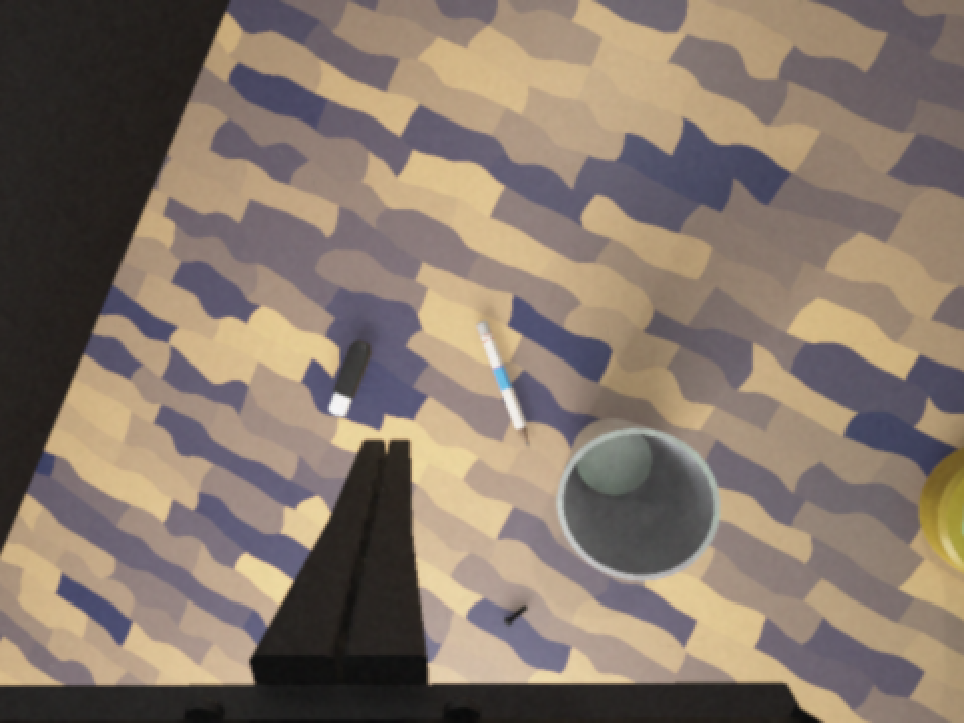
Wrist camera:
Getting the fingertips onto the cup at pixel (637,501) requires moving 140 mm right, 159 mm down and 162 mm forward.
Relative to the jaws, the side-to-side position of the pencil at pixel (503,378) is 55 mm right.
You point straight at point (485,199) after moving 43 mm right and 12 mm up.
